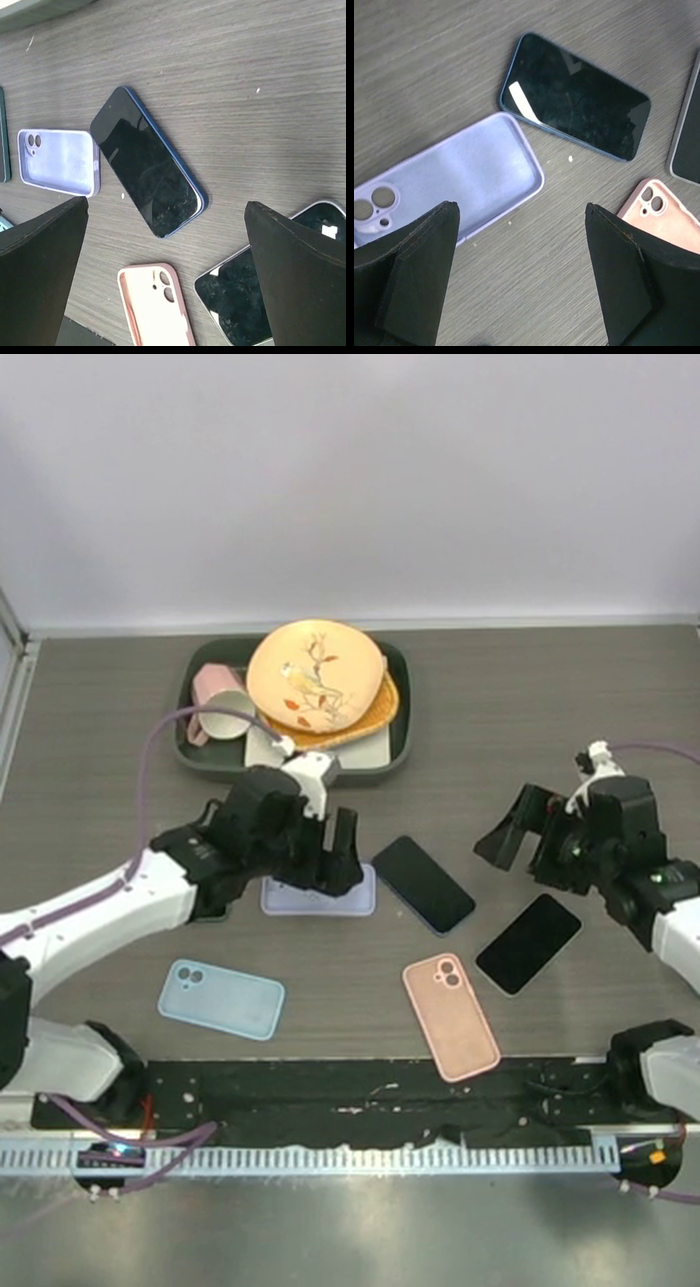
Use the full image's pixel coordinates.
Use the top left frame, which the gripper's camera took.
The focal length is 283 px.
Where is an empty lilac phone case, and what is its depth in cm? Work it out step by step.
Location: (57, 162)
Opposite edges: (59, 129), (59, 192)
Apparent size = 192 - 129 = 63 px
True size ≈ 7.8 cm
Distance from the camera = focal length × true size / apparent size = 283 × 7.8 / 63 = 35.0 cm
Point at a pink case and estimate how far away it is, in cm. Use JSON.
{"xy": [155, 302], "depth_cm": 29.4}
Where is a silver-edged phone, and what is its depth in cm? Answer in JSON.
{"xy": [235, 294], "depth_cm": 23.6}
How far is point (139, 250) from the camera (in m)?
0.30
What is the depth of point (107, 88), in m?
0.30
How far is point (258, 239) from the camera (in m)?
0.13
